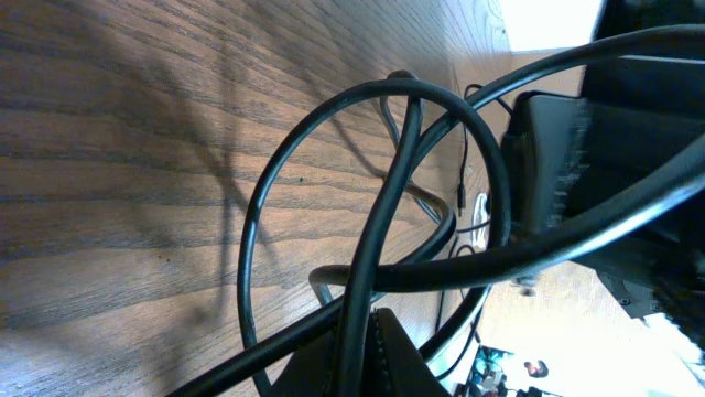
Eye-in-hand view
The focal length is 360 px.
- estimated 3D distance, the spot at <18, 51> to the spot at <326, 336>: 8.7 centimetres
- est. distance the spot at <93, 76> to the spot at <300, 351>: 8.0 centimetres
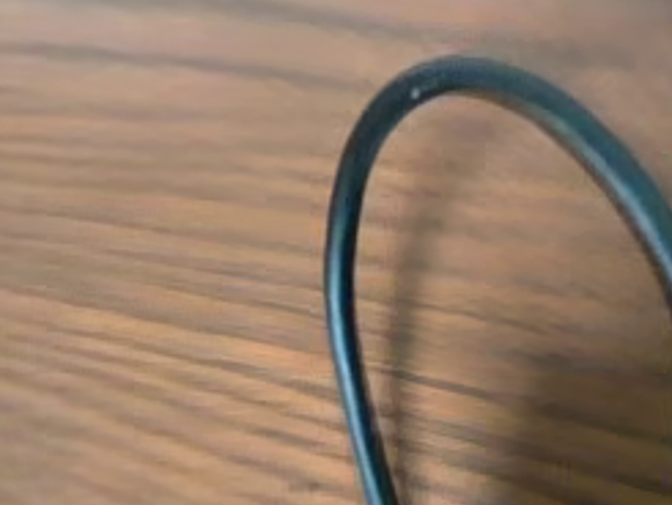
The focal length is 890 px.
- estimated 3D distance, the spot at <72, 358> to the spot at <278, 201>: 5.9 centimetres
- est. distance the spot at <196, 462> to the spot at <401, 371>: 4.6 centimetres
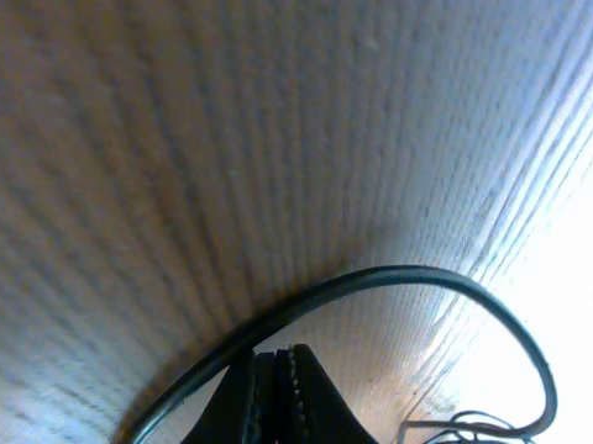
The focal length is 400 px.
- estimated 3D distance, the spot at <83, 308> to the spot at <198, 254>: 1.9 centimetres
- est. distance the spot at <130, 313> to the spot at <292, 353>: 3.3 centimetres
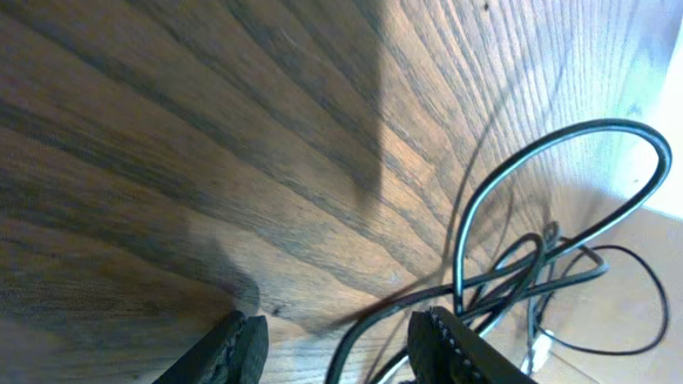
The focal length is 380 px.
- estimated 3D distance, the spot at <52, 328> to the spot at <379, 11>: 9.0 centimetres
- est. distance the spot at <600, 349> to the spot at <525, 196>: 88.3 centimetres
